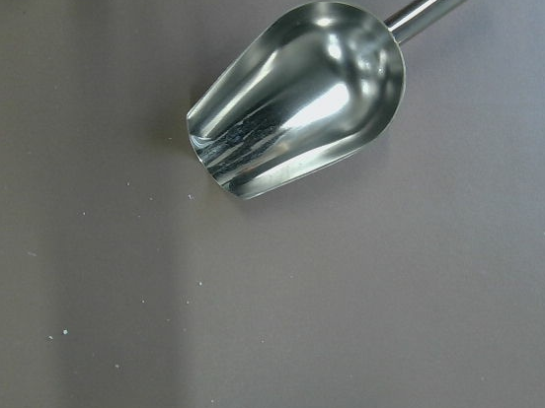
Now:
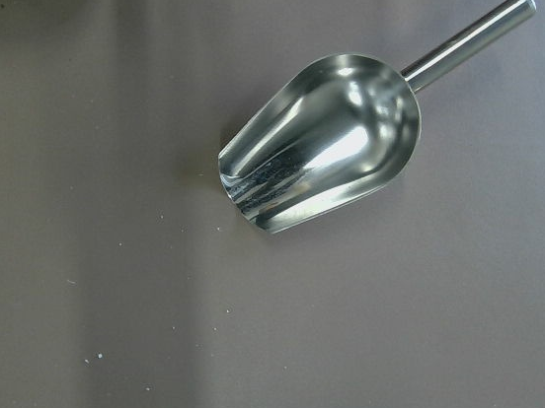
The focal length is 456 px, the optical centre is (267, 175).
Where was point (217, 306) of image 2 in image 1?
[189, 277]
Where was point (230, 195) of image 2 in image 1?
[201, 159]
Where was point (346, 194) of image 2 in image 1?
[325, 156]
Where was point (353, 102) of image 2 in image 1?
[333, 56]
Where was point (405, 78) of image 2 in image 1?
[389, 28]
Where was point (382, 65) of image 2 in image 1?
[364, 14]
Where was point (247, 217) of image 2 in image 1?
[219, 182]
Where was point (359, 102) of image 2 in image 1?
[339, 57]
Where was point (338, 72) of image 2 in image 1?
[316, 23]
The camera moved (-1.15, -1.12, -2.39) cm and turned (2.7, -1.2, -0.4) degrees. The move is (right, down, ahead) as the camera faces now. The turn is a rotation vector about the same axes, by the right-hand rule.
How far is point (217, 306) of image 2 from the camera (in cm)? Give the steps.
In image 1: (189, 277)
Lens distortion: small
Corrected for the turn = (189, 277) rotated by (-2.7, 1.2, 0.4) degrees = (197, 299)
Parallax in x = 197 - 217 = -20 px
Pixels from centre = 197 - 267 = -70 px
Depth = (focal length × move right - pixels from centre × move ahead) / parallax = (456 × (-1.15) - (-70) × (-2.39)) / (-20) = (-524.4 - 167.3) / (-20) = -691.7 / (-20) = 34.6 cm
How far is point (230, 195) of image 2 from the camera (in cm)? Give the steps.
In image 1: (201, 159)
Lens distortion: small
Corrected for the turn = (201, 159) rotated by (-2.7, 1.2, 0.4) degrees = (211, 180)
Parallax in x = 211 - 230 = -19 px
Pixels from centre = 211 - 267 = -56 px
Depth = (focal length × move right - pixels from centre × move ahead) / parallax = (456 × (-1.15) - (-56) × (-2.39)) / (-19) = (-524.4 - 133.84) / (-19) = -658.24 / (-19) = 34.6 cm
